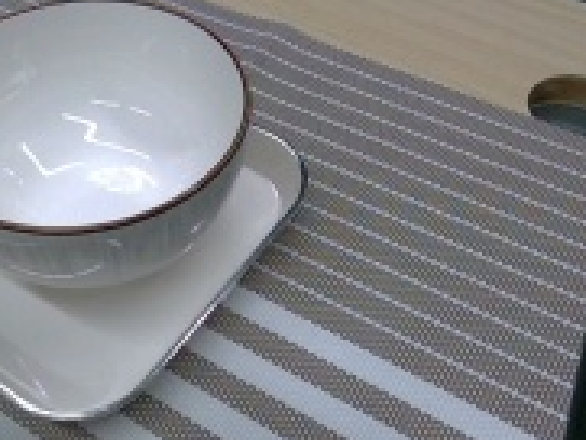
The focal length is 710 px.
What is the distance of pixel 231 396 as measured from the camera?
9.48 inches

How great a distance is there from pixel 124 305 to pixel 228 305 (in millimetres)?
39

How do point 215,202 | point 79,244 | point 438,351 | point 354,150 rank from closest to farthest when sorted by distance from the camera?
1. point 79,244
2. point 215,202
3. point 438,351
4. point 354,150

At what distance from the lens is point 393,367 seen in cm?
25.6

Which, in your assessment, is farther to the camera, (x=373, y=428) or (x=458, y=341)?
(x=458, y=341)

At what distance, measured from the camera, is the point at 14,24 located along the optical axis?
0.848 ft

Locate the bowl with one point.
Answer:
(79, 137)

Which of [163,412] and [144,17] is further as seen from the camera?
[144,17]

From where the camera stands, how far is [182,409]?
235mm

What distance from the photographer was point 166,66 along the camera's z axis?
0.272m

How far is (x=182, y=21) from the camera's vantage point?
0.264 m

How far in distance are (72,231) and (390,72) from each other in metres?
0.212

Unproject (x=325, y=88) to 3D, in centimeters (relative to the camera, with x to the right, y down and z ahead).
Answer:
(1.4, -6.2, 35.1)

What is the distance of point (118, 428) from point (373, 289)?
110 millimetres

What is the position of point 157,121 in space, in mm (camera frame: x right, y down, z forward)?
(-55, -40, 283)

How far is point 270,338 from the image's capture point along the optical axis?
0.844ft

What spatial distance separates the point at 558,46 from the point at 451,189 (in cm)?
12.0

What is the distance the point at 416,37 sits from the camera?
383mm
